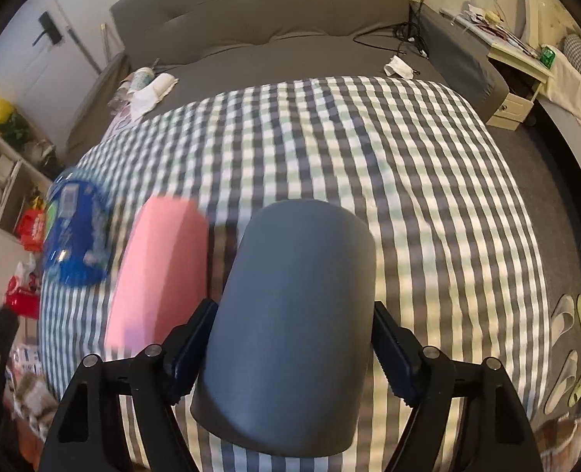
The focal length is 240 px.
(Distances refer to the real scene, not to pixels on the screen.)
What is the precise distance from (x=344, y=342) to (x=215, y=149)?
19.4 cm

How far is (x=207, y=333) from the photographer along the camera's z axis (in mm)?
86

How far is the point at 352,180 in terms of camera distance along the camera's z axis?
0.558ft

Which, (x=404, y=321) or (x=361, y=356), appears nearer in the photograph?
(x=361, y=356)

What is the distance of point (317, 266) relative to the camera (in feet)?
0.276

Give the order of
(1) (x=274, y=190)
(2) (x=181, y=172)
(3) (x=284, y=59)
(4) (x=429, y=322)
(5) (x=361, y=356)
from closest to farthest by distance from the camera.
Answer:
(5) (x=361, y=356)
(4) (x=429, y=322)
(1) (x=274, y=190)
(2) (x=181, y=172)
(3) (x=284, y=59)

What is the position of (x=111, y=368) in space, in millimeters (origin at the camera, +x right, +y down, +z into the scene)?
(-65, 48, 58)

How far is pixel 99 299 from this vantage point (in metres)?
0.167

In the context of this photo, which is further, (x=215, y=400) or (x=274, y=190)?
(x=274, y=190)

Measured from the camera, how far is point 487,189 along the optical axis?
0.503ft

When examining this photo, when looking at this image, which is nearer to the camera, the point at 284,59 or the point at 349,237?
the point at 349,237

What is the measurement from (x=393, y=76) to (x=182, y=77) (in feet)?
2.306

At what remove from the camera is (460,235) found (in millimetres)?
144

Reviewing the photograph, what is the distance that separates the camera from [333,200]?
0.166 metres

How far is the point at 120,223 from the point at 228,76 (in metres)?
0.632

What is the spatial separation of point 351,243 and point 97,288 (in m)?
0.231

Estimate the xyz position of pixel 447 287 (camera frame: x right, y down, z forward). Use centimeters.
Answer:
(10.4, 3.4, 13.1)

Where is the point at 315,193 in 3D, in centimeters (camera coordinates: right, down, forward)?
(1.8, -3.1, 17.1)

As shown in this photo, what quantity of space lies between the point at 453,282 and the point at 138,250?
199mm

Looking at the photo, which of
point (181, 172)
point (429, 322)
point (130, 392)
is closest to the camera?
point (130, 392)

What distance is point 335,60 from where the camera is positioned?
1.836 ft

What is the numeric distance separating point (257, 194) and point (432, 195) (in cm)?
13.6

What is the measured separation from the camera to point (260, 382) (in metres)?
0.062
